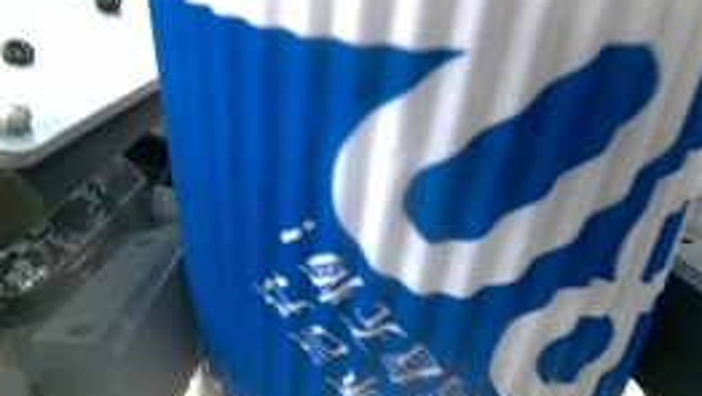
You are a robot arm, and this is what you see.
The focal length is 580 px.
**Question:** Let me know the depth of pixel x=448, y=94.
1) 4.7 centimetres
2) 2.9 centimetres
**Answer:** 1) 4.7 centimetres

**Question:** What depth would a depth sensor at the camera report for pixel x=561, y=284?
1) 3.4 centimetres
2) 16.6 centimetres
3) 5.8 centimetres
4) 9.8 centimetres
**Answer:** 3) 5.8 centimetres

**Question:** From where the camera stands, is pixel x=73, y=73 or pixel x=534, y=161 closer?
1) pixel x=73, y=73
2) pixel x=534, y=161
**Answer:** 2) pixel x=534, y=161

**Question:** Please verify whether the lens is less than 2 centimetres from pixel x=371, y=78.
1) No
2) Yes
**Answer:** 1) No

